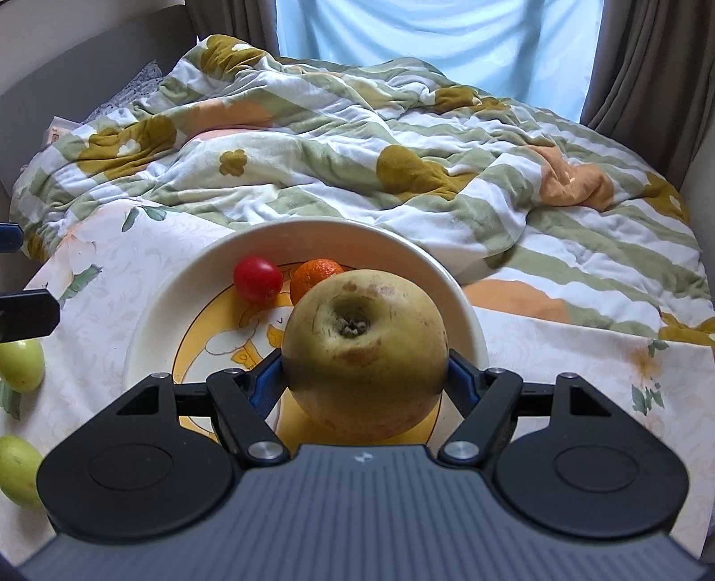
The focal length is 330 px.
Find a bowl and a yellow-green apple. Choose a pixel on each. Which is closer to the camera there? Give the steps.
Bowl: at (465, 313), depth: about 16.9 cm
Yellow-green apple: at (364, 353), depth: about 9.7 cm
Comparison: 9.7 < 16.9
Closer: yellow-green apple
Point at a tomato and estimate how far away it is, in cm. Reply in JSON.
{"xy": [258, 278], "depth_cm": 19.6}
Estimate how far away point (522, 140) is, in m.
0.674
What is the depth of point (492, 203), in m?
0.470
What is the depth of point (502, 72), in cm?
101.2
